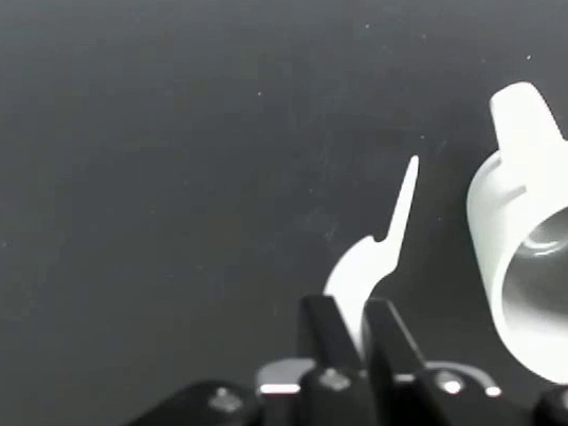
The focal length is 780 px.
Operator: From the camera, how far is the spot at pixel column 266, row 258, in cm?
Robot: Somewhere near 46.0 cm.
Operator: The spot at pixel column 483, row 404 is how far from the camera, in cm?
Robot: It's about 12.4 cm away.
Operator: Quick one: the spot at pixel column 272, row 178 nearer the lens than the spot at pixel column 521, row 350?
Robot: No
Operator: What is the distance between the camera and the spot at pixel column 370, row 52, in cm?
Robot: Approximately 42.0 cm.
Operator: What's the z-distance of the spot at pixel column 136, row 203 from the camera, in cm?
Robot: Looks like 45.4 cm.
